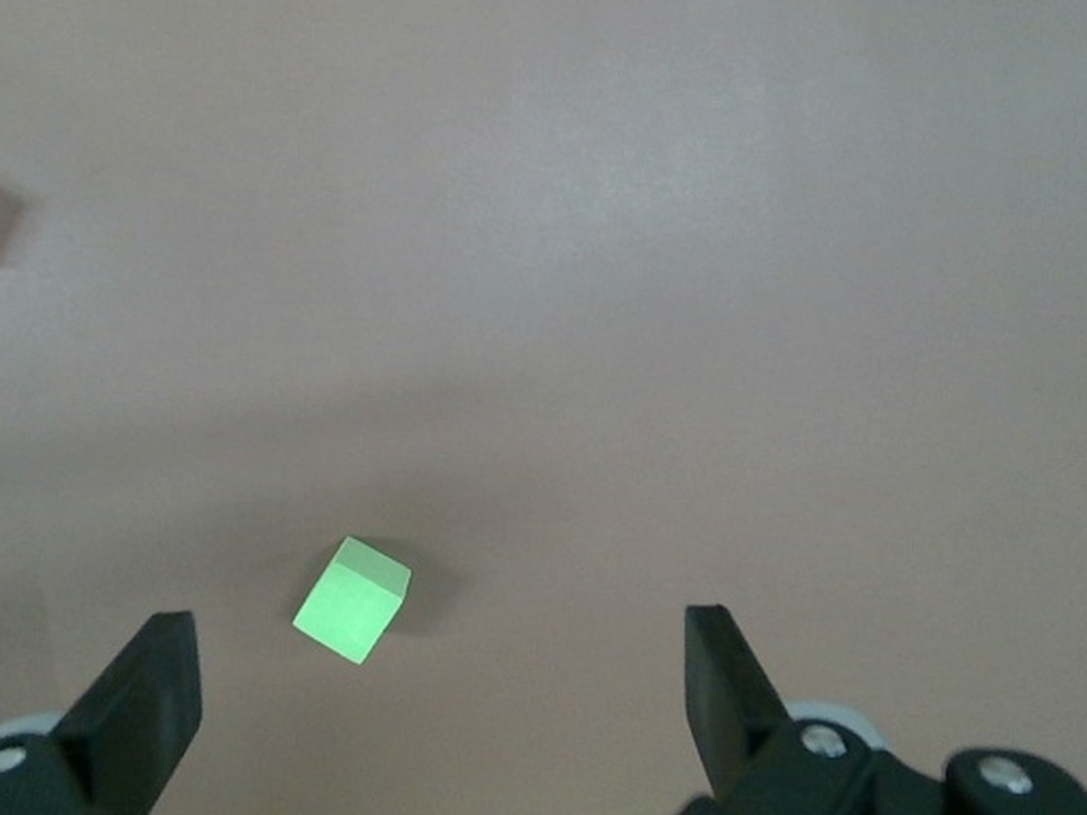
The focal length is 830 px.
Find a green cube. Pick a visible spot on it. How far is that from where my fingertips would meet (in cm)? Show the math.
Where the fingertips would meet: at (444, 619), depth ~ 16.4 cm
Green cube: at (351, 600), depth ~ 61.1 cm
Forward = object depth - fingertip depth = 61.1 - 16.4 = 44.7 cm
Right of the fingertips ~ -9.8 cm
Down from the fingertips ~ 14.9 cm
Straight-line distance = sqrt(forward**2 + right**2 + down**2) = sqrt(44.7**2 + (-9.8)**2 + 14.9**2) = 48.1 cm
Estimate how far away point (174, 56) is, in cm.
64.1
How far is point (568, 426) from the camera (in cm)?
65.6
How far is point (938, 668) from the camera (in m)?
0.67
